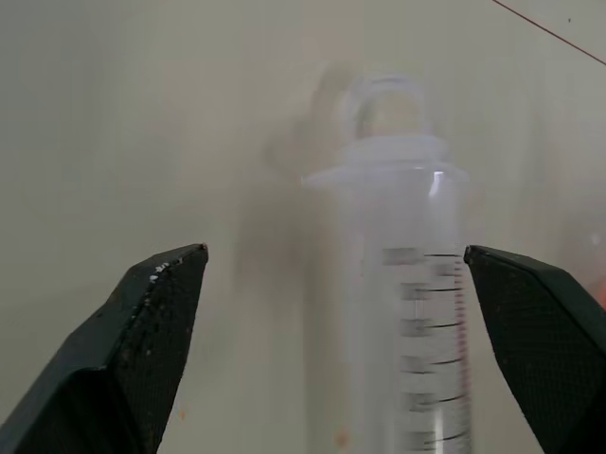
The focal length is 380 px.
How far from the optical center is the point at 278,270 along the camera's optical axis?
12.8 cm

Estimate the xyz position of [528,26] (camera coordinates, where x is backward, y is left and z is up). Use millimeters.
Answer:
(-195, -119, 107)

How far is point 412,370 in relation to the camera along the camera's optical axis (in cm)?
10.5

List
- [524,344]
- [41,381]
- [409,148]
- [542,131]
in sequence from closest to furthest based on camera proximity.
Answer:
[41,381] → [524,344] → [409,148] → [542,131]

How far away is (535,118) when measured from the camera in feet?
0.600

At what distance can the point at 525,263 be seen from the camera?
0.080 metres

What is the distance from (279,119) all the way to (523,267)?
0.093 meters

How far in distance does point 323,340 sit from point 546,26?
20.5cm

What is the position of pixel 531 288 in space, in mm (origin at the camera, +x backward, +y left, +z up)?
(-73, -45, -12)

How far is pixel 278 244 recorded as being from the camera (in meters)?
0.129

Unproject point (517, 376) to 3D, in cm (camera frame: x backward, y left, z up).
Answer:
(-7.6, -4.4, -3.1)

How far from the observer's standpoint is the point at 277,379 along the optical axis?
0.120 meters

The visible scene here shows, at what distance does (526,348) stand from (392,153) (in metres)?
0.066

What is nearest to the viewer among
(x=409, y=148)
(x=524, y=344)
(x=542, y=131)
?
(x=524, y=344)

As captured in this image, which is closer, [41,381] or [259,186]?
[41,381]

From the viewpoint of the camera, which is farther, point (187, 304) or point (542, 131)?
point (542, 131)

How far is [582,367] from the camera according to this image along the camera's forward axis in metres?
0.061

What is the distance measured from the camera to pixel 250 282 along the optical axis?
4.86 inches

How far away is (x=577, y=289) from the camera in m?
0.069

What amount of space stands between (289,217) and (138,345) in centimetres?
7.7

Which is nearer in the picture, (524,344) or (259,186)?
(524,344)

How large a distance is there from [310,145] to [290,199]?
2.2 cm
